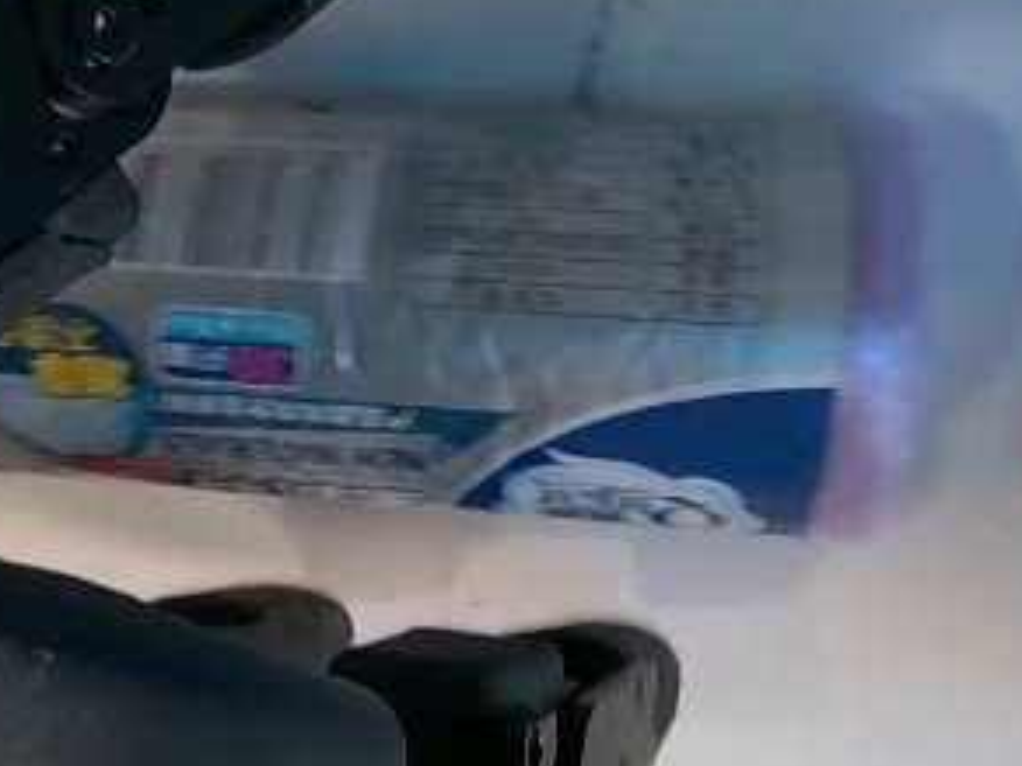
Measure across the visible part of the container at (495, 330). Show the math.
Real span ≈ 4.9 cm
Edge pixels: (407, 501), (420, 99)
Span in pixels = sqrt((420 - 407)^2 + (501 - 99)^2) = 402 px
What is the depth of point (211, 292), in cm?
14.9
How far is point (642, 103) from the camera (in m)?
0.169
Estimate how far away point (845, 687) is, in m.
0.248
